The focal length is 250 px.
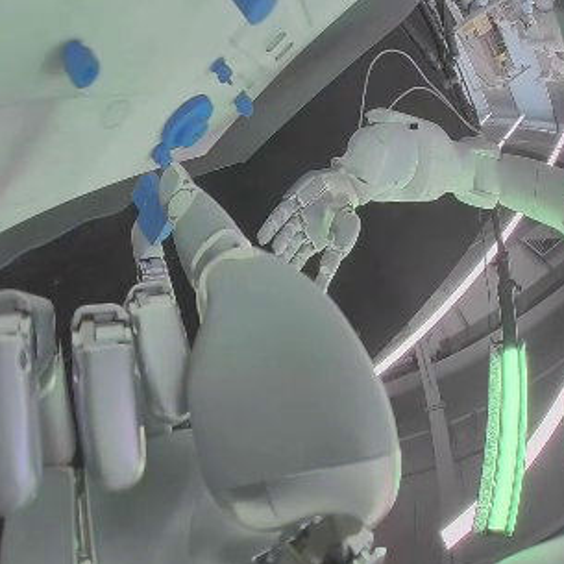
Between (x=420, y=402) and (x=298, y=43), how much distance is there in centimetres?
309.1

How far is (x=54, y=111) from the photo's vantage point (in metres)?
0.083

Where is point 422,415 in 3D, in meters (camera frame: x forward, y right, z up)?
(2.497, 1.621, -1.145)

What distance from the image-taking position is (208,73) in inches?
7.44

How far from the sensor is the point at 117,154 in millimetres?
181

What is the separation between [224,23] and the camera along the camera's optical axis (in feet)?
0.456

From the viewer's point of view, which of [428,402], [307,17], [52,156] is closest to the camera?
[52,156]

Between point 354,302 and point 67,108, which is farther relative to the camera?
point 354,302

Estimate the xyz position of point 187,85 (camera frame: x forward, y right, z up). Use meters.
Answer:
(0.182, -0.075, 0.139)

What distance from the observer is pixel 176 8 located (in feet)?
0.300

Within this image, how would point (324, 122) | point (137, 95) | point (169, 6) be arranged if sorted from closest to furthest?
point (169, 6) → point (137, 95) → point (324, 122)

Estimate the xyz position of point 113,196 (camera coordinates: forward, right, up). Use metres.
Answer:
(0.251, -0.203, 0.087)

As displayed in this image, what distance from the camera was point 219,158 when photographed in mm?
524

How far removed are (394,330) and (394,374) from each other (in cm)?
203.1

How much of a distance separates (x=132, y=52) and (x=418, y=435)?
3211 mm

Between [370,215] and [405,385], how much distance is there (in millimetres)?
2330

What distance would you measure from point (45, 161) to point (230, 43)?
16.4 centimetres

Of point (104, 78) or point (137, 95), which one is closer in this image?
point (104, 78)

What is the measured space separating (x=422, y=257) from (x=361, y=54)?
0.908 m

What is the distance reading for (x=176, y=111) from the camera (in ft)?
0.661

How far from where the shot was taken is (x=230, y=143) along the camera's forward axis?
19.04 inches

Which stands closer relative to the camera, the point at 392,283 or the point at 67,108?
the point at 67,108

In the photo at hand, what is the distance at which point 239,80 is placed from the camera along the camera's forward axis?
0.811 ft
